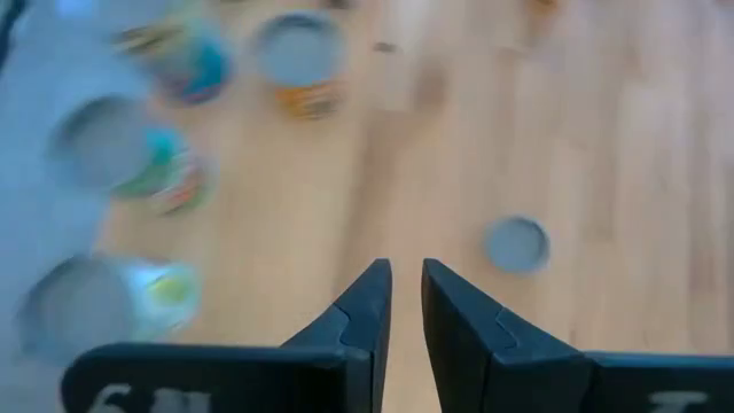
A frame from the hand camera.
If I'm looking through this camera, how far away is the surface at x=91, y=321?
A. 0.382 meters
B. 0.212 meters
B
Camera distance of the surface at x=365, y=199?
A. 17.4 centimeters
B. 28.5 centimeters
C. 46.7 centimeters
C
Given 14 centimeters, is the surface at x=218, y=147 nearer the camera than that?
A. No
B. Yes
A
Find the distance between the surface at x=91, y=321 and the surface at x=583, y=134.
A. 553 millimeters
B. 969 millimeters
A
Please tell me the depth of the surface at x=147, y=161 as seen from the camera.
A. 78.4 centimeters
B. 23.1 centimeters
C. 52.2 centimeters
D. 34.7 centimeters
B
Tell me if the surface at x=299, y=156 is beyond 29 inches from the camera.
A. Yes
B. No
B
